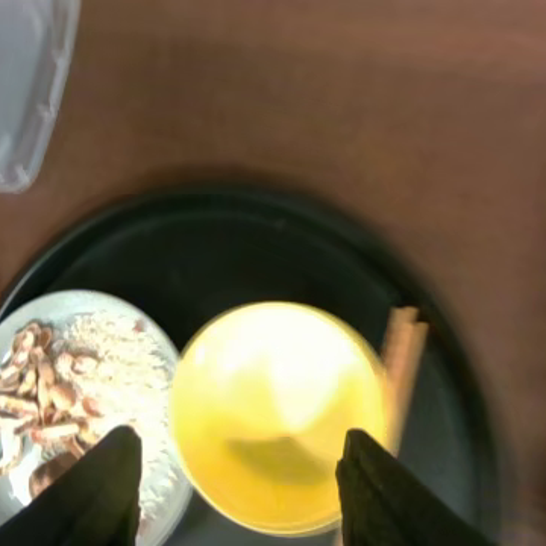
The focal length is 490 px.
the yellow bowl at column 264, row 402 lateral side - Right
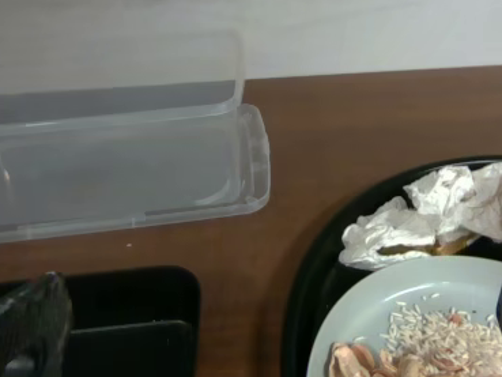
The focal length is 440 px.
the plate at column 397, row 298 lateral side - Right
